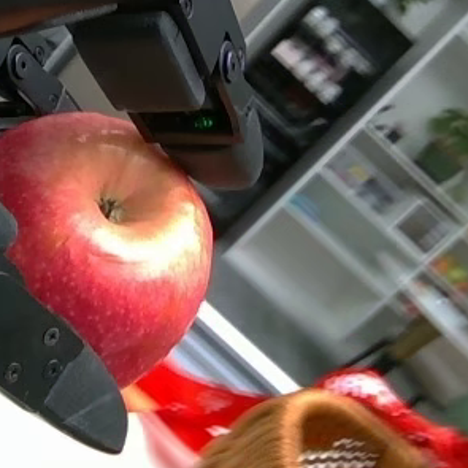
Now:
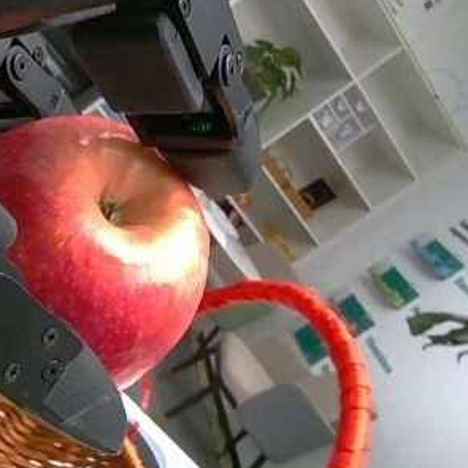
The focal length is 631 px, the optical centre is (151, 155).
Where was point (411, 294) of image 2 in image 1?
out of view
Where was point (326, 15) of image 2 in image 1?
out of view
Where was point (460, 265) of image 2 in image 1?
out of view
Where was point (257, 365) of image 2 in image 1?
out of view
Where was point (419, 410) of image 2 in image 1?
out of view
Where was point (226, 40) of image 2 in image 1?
on the gripper
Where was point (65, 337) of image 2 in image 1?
on the gripper
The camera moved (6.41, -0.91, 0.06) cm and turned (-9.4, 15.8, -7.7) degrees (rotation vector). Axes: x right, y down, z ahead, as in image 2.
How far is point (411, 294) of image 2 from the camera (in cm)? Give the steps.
Match in image 1: out of view, so can't triangulate
Estimated depth: about 327.2 cm
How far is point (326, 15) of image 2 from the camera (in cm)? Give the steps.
Match in image 1: out of view, so can't triangulate
Estimated depth: about 375.4 cm
